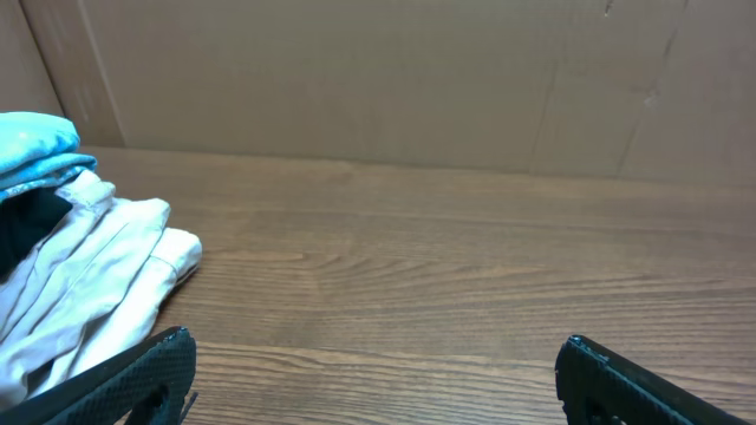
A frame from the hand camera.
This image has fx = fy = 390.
Operator: Is the fabric at 40,163 inside 20 centimetres of the manipulator's finger tips? Write 1 for yes and 0 for no.
Robot: 0
